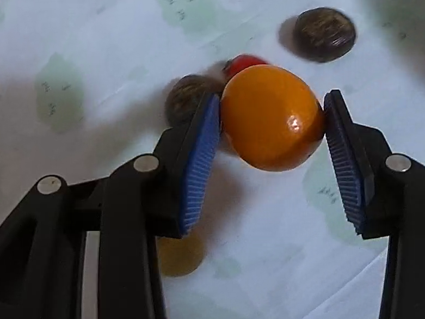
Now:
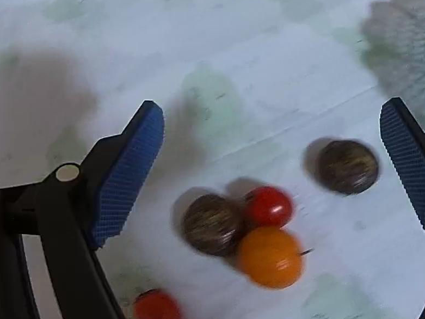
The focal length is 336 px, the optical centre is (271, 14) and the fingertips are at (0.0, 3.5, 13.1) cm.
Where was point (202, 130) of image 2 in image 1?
[179, 28]
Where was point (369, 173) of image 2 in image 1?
[345, 31]
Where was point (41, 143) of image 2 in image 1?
[28, 76]
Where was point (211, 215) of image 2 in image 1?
[193, 90]
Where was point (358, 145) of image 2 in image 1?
[331, 9]
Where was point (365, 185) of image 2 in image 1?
[344, 46]
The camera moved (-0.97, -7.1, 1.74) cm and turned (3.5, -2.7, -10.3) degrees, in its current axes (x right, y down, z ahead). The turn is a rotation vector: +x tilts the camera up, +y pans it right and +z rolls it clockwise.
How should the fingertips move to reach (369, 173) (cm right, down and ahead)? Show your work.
Same point in image 1: (345, 31)
Lens distortion: too large to triangulate
Depth ≈ 19.5 cm
Right of the camera ≈ 6.4 cm
Down from the camera ≈ 10.4 cm
Offset = (right, down, depth) - fingertips = (6.4, 10.4, 19.5) - (0.0, 3.5, 13.1) = (6.4, 6.9, 6.4) cm
Is that point where the fingertips would close? no
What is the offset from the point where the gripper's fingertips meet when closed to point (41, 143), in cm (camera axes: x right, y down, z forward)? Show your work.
Same point in image 1: (28, 76)
Lens distortion: too large to triangulate
Depth ≈ 20.0 cm
Right of the camera ≈ -17.8 cm
Down from the camera ≈ 10.0 cm
Offset = (right, down, depth) - fingertips = (-17.8, 10.0, 20.0) - (0.0, 3.5, 13.1) = (-17.8, 6.5, 6.9) cm
Is that point where the fingertips would close? no
